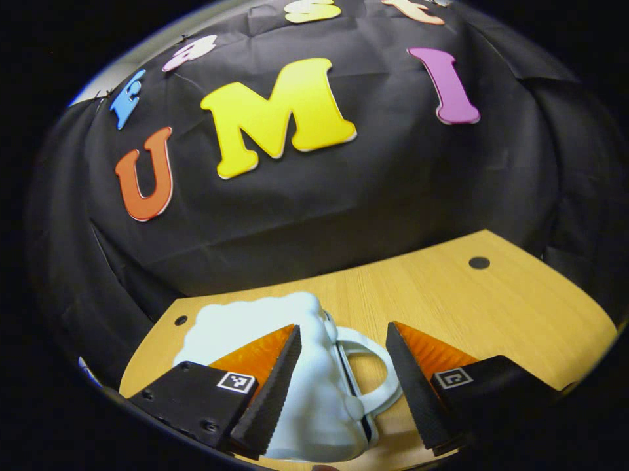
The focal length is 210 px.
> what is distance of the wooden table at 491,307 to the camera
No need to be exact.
23 centimeters
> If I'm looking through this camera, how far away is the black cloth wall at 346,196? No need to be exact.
45 centimeters
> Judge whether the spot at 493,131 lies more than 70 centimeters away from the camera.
no
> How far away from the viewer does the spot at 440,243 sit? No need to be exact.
48 centimeters
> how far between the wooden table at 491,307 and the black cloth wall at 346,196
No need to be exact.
39 centimeters
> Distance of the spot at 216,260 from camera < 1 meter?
yes
